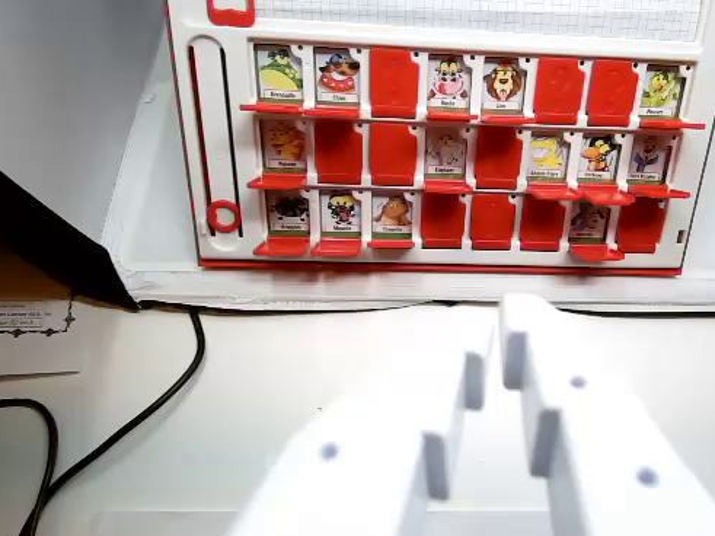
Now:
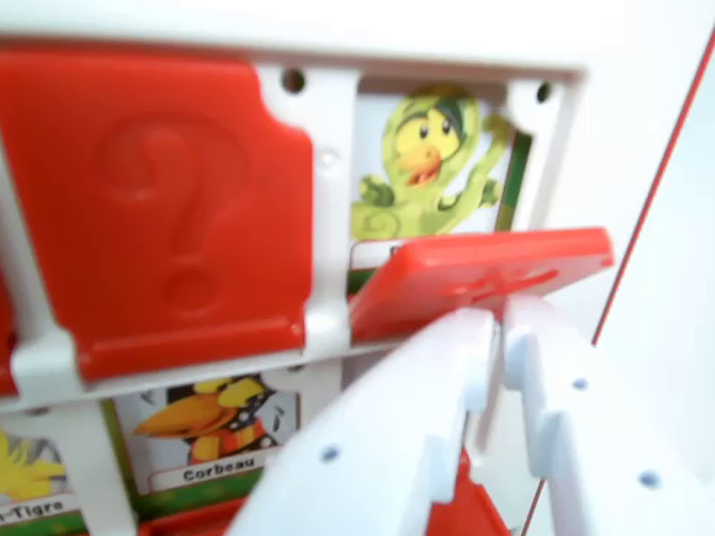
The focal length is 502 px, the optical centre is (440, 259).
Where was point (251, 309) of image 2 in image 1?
[619, 113]
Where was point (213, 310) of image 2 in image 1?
[613, 111]
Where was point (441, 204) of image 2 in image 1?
[662, 98]
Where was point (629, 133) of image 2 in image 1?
[710, 75]
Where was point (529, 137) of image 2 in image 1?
[685, 80]
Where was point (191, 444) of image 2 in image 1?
[589, 163]
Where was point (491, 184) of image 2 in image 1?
[675, 93]
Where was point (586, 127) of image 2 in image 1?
[698, 74]
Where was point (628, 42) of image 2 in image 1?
[707, 55]
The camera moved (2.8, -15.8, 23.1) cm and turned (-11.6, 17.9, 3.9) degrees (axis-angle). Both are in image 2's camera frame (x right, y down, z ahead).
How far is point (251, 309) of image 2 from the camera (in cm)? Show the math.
Same point in image 1: (619, 113)
Lens distortion: small
With the camera's turn undone = (619, 113) rotated by (11.6, -17.9, -3.9) degrees = (448, -1)
Parallax in y = -1 - 309 = -310 px
Pixels from centre = -1 - 259 = -260 px
Depth = (focal length × move down - pixels from centre × move ahead) / parallax = (502 × (-15.8) - (-260) × 23.1) / (-310) = (-7931.6 - (-6006)) / (-310) = -1925.6 / (-310) = 6.2 cm
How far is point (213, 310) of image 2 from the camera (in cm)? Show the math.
Same point in image 1: (613, 111)
Lens distortion: small
With the camera's turn undone = (613, 111) rotated by (11.6, -17.9, -3.9) degrees = (443, -4)
Parallax in y = -4 - 310 = -314 px
Pixels from centre = -4 - 259 = -263 px
Depth = (focal length × move down - pixels from centre × move ahead) / parallax = (502 × (-15.8) - (-263) × 23.1) / (-314) = (-7931.6 - (-6075.3)) / (-314) = -1856.3 / (-314) = 5.9 cm
